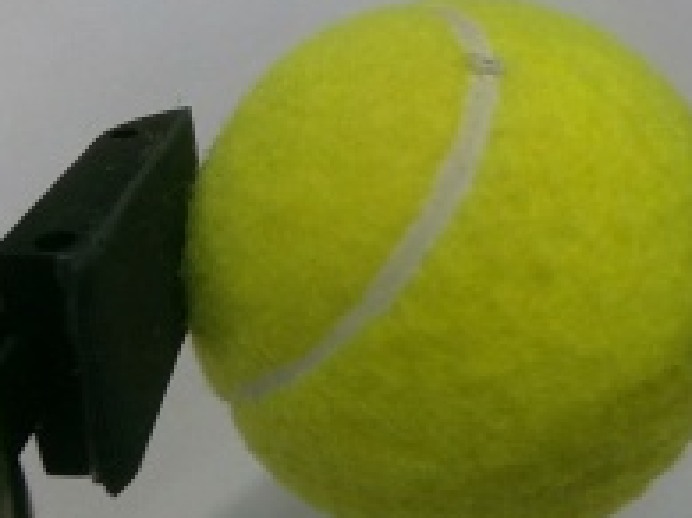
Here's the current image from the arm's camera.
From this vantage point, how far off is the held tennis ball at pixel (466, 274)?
6.1 cm
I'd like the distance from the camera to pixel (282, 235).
6.7 cm
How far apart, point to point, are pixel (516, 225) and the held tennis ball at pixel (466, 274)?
0.6 cm
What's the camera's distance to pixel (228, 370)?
7.7 cm
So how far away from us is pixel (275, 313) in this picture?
6.8 cm
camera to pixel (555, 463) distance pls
6.8 cm
